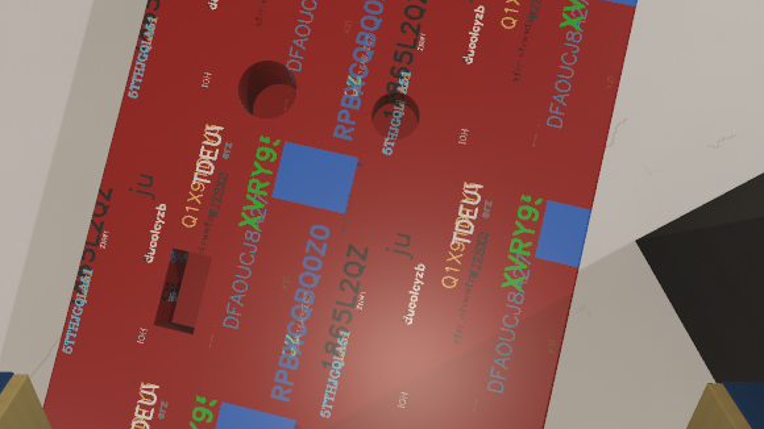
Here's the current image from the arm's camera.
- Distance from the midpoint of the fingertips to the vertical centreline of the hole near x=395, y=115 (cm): 5 centimeters
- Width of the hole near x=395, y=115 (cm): 1 centimeter
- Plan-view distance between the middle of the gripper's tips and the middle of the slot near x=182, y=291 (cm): 4 centimeters
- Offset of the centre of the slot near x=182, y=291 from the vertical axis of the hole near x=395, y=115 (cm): 5 centimeters
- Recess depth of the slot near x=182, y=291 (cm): 1 centimeter
